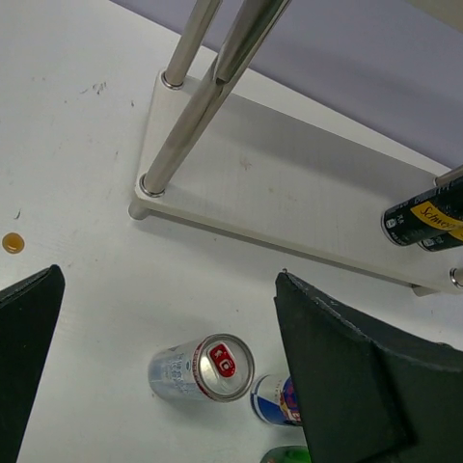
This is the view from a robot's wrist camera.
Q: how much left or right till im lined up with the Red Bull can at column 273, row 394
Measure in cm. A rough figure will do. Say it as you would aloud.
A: right: ten centimetres
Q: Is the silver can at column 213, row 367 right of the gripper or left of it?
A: right
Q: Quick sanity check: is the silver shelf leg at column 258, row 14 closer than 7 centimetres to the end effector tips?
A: no
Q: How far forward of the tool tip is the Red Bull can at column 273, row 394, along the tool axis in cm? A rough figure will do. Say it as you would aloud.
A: four centimetres
